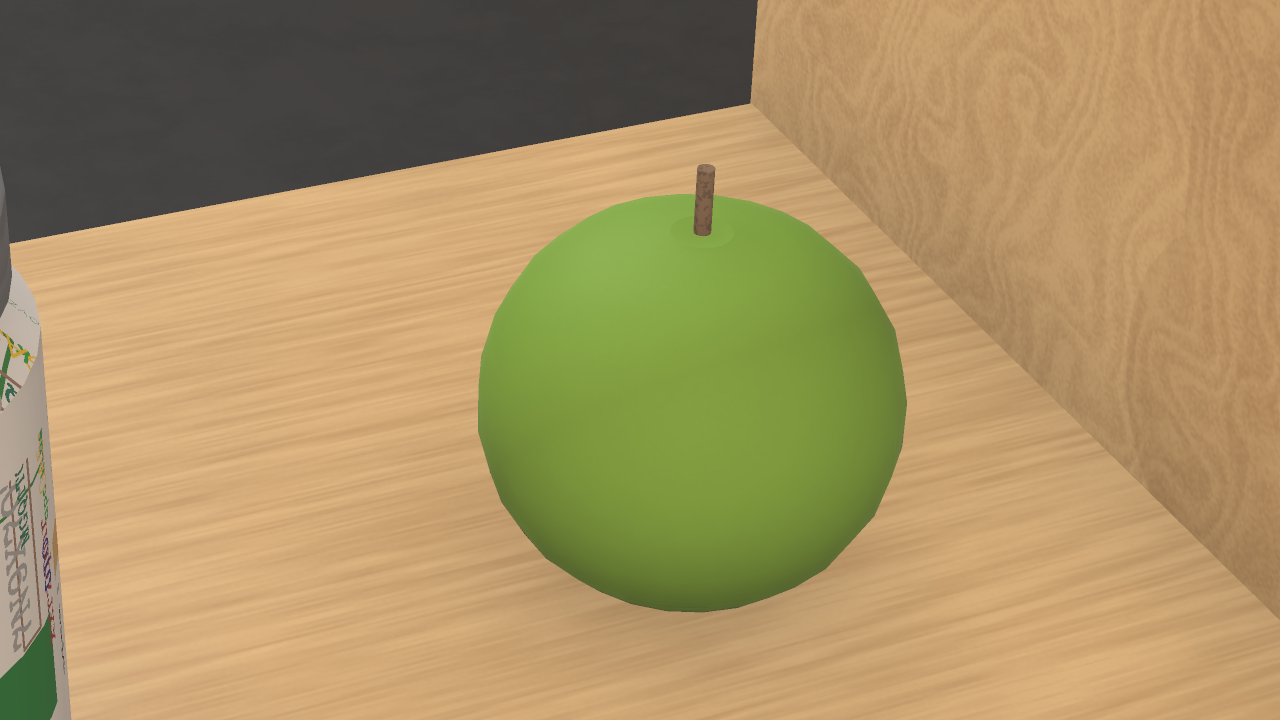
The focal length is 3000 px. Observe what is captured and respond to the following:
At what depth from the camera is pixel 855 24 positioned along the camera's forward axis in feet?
1.730

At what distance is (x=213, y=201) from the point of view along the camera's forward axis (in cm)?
109.4

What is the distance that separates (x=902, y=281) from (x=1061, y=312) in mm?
43

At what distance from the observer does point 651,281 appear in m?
0.411

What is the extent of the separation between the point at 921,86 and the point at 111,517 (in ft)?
0.514

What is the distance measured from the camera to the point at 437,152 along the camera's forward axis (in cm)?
113.2

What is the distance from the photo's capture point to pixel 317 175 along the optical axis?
43.84 inches

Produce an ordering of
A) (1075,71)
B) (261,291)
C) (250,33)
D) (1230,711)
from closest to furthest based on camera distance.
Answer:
1. (1230,711)
2. (1075,71)
3. (261,291)
4. (250,33)

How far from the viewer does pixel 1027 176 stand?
1.589 feet

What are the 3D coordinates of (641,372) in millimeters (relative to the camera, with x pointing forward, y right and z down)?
(405, 0, 2)

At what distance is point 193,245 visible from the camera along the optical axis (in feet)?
1.705

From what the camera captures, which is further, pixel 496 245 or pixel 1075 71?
pixel 496 245

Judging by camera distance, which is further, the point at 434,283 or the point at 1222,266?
the point at 434,283

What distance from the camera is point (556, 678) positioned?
0.425 m

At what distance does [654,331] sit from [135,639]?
0.291 feet

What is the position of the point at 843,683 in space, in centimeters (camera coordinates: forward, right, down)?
(42.7, 2.9, 4.6)

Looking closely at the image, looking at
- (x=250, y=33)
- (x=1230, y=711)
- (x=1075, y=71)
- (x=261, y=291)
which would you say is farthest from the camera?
(x=250, y=33)

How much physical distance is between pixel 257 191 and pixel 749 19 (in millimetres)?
243

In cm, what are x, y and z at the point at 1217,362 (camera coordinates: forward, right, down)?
(44.5, 8.6, 0.0)

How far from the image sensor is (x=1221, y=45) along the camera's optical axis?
428 millimetres

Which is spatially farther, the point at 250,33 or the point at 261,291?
the point at 250,33

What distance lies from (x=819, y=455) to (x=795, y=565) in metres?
0.019

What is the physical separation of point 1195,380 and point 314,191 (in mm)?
169
